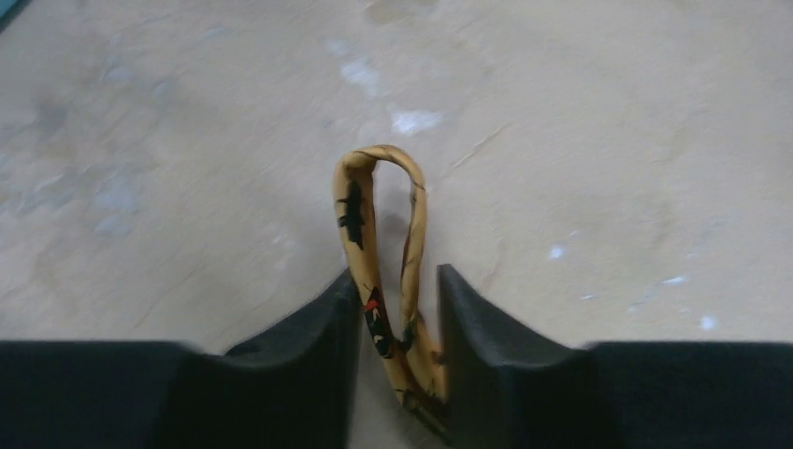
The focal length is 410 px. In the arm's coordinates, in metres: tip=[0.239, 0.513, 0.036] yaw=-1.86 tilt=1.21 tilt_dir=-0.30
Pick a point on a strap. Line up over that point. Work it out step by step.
Strap: pixel (411, 357)
Spot straight below the gripper: (399, 275)
Gap right in the picture ≈ 0.004 m
Gap up in the picture ≈ -0.030 m
Picture right, in the arm's axes = (cos(yaw), sin(yaw)) = (cos(-1.86), sin(-1.86)) = (-0.285, -0.958)
Picture up, in the arm's axes = (-sin(yaw), cos(yaw)) = (0.958, -0.285)
Move = gap right * picture right + gap up * picture up = 0.004 * (-0.285, -0.958) + (-0.030) * (0.958, -0.285) = (-0.030, 0.005) m
Goal = tip + move = (0.239, 0.513) + (-0.030, 0.005) = (0.209, 0.518) m
Length of the move = sqrt((-0.030)^2 + 0.005^2) = 0.030 m
Lined up before the move (within 0.02 m)? 0.030 >= 0.02, so no
